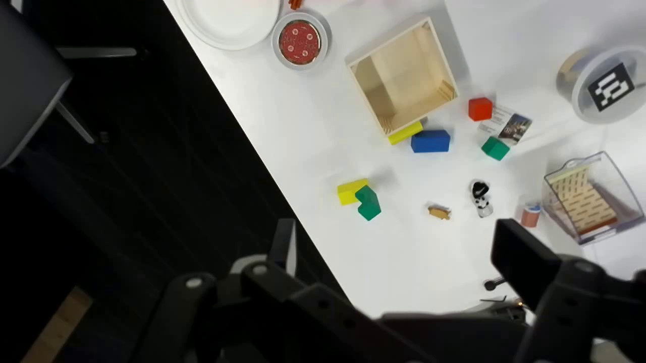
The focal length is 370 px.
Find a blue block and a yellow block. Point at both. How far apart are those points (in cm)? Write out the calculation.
Blue block: pixel (429, 141), depth ≈ 63.6 cm
Yellow block: pixel (414, 129), depth ≈ 62.6 cm
Difference across the image ≈ 3.6 cm
Depth difference = 63.6 − 62.6 = 1.0 cm
Total distance = √(difference across the image² + depth difference²) = √(3.6² + 1.0²) = 3.7 cm
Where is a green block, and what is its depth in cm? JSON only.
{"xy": [369, 209], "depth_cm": 63.0}
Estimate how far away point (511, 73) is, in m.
0.608
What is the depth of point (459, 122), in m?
0.650
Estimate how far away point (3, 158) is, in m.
0.891
